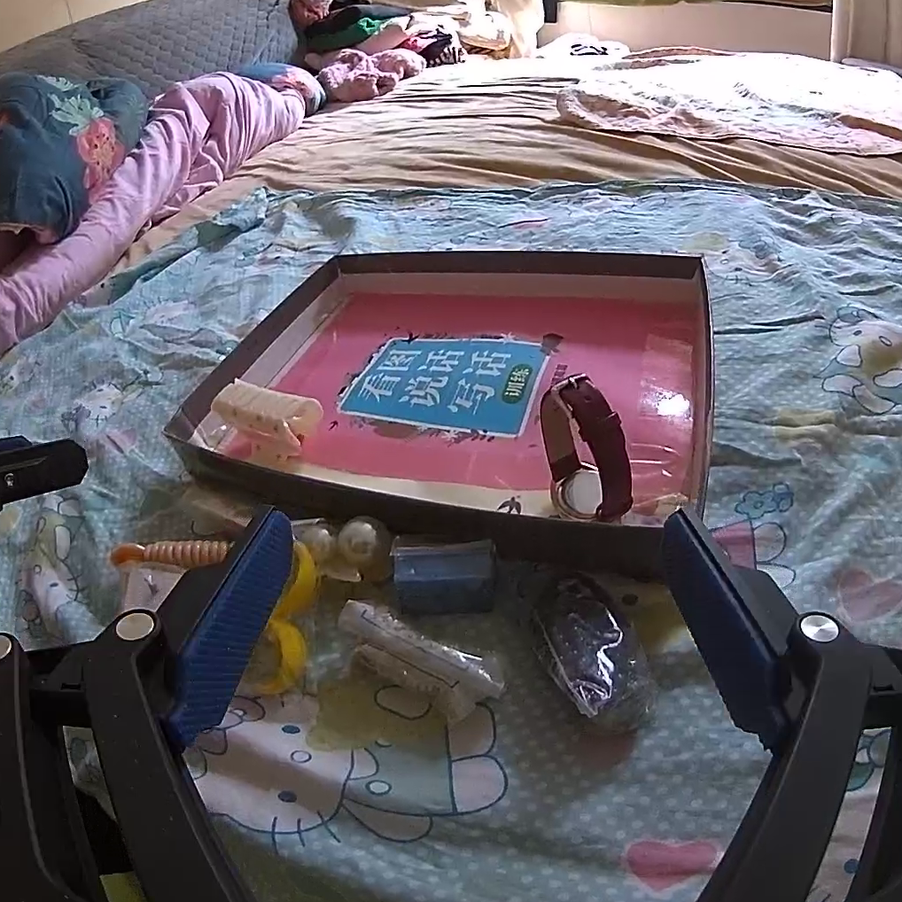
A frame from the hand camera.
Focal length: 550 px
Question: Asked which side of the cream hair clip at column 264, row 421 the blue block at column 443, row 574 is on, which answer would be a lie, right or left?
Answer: left

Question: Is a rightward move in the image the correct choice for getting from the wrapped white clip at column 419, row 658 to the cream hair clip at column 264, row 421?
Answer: no

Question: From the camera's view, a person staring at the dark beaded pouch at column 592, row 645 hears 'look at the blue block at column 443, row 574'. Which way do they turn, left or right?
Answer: left

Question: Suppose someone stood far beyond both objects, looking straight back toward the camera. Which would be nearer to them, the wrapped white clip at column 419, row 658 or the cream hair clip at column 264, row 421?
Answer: the cream hair clip

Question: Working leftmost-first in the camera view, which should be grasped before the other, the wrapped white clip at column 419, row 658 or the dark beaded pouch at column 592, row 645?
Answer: the wrapped white clip

